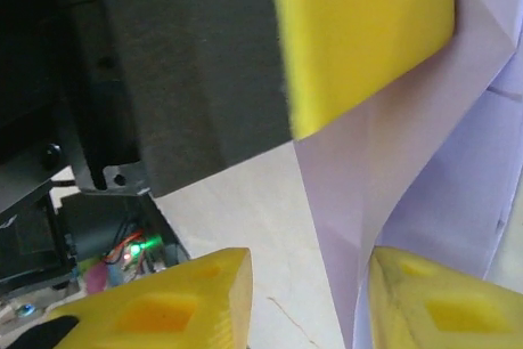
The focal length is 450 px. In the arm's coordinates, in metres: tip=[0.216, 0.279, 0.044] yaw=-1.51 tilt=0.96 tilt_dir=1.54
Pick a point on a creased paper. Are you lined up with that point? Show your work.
Creased paper: pixel (443, 132)
Spot straight below the gripper: (425, 212)
Gap right in the image ≈ 0.003 m
Gap up in the image ≈ 0.024 m
Image right, in the arm's axes = (cos(yaw), sin(yaw)) = (cos(-1.51), sin(-1.51)) = (0.061, -0.998)
Image up, in the arm's axes = (-sin(yaw), cos(yaw)) = (0.998, 0.061)
Move = gap right × image right + gap up × image up = 0.003 × (0.061, -0.998) + 0.024 × (0.998, 0.061) = (0.024, -0.002) m
New position = tip + move = (0.216, 0.279) + (0.024, -0.002) = (0.240, 0.277) m
Distance to move = √(0.024² + (-0.002)²) = 0.024 m
Lined up (within 0.02 m)? 0.024 ≥ 0.02, so no
